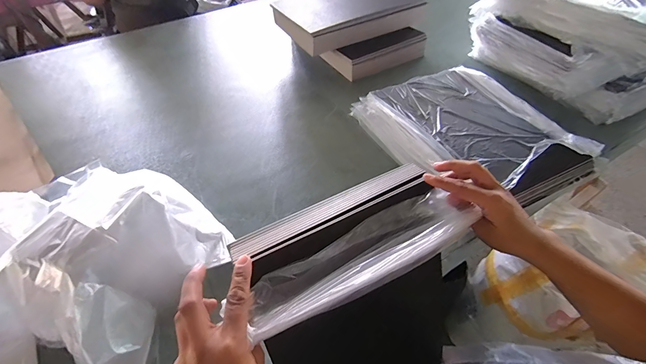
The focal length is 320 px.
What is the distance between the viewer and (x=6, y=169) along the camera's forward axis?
692mm

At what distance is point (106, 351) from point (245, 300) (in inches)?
11.34

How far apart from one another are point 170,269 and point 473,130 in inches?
23.75

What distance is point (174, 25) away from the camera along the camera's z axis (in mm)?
1196

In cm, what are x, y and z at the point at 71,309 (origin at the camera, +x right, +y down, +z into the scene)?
(-30.9, 15.7, 39.8)

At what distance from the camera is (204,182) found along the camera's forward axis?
64.2cm

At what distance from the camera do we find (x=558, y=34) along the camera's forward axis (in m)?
0.71

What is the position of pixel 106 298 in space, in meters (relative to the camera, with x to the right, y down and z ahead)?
(-0.281, 0.150, 0.419)

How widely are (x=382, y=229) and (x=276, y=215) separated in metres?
0.27

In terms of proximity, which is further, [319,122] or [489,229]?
[319,122]

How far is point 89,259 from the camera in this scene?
1.344 feet

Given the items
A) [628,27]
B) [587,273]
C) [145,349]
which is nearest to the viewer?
[587,273]

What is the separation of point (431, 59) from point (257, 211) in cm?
69.1

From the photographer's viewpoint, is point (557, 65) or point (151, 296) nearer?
point (151, 296)

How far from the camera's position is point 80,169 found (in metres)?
0.66

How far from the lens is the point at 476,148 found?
2.023 ft

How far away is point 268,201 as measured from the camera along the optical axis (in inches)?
23.71

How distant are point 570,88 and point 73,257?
0.92 metres

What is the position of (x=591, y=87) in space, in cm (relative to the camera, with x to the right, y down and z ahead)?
(55.2, -19.4, 66.1)

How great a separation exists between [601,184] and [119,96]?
1.92 m

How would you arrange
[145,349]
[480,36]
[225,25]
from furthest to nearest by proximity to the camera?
[225,25] → [480,36] → [145,349]

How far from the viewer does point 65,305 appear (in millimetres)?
397

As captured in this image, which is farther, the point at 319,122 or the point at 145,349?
the point at 319,122
